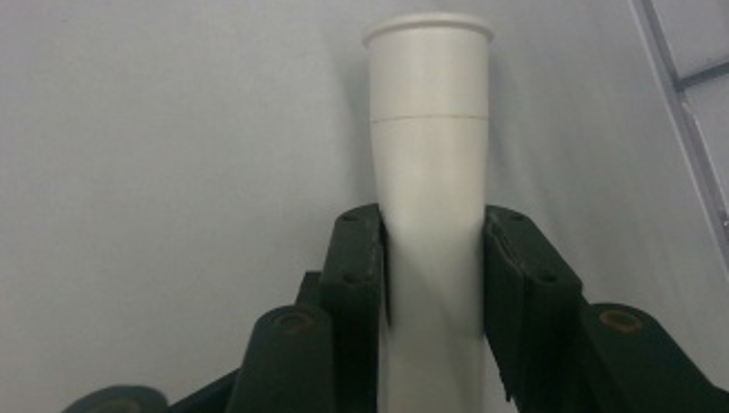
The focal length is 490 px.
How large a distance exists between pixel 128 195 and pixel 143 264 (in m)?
0.017

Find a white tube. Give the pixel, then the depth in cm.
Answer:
(429, 175), 7.7 cm

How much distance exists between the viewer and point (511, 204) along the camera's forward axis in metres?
0.112

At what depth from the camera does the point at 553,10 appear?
11.1 centimetres

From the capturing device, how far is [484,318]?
8.4 cm

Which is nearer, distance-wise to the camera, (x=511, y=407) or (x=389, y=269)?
(x=389, y=269)

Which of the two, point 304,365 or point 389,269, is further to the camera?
point 389,269

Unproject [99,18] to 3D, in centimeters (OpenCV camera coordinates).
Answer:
(-6.1, -4.3, 11.5)

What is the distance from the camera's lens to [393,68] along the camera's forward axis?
0.077 metres

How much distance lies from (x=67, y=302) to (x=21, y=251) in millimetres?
16

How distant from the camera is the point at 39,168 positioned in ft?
0.381

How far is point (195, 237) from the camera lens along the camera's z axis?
115 millimetres

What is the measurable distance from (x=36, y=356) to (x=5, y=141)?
51mm

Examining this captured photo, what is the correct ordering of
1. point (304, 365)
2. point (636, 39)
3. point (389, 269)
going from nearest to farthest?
1. point (304, 365)
2. point (389, 269)
3. point (636, 39)

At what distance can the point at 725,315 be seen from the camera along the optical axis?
0.110 metres

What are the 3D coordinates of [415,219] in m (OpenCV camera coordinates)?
(0.008, 0.002, 0.078)

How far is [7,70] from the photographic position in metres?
0.116

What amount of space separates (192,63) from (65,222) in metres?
0.048
